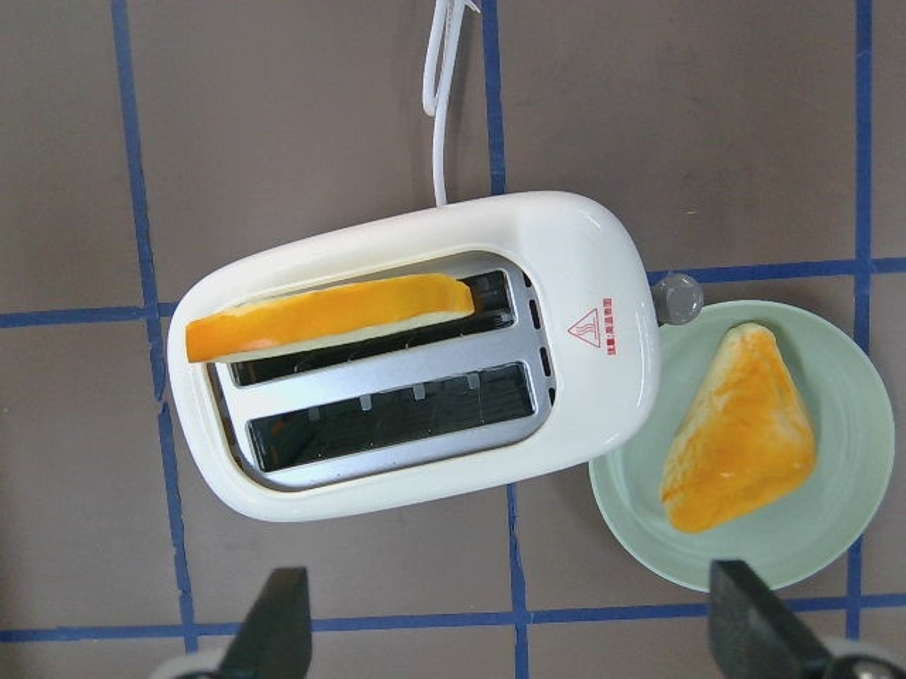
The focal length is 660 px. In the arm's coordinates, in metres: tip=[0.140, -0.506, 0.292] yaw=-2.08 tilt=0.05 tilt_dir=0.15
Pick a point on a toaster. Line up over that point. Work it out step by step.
Toaster: pixel (532, 385)
Spot straight below the gripper: (493, 446)
Offset right in the picture ≈ 0.019 m
Offset up in the picture ≈ 0.028 m
Picture right, in the arm's axes = (cos(yaw), sin(yaw)) = (cos(-2.08), sin(-2.08)) = (-0.487, -0.873)
Picture up, in the arm's axes = (-sin(yaw), cos(yaw)) = (0.873, -0.487)
Move = offset right · picture right + offset up · picture up = 0.019 · (-0.487, -0.873) + 0.028 · (0.873, -0.487) = (0.015, -0.030) m
Target = tip + move = (0.140, -0.506) + (0.015, -0.030) = (0.155, -0.536) m
Distance to move = √(0.015² + (-0.030)²) = 0.034 m
Lined up before moving (within 0.02 m)? 0.034 ≥ 0.02, so no
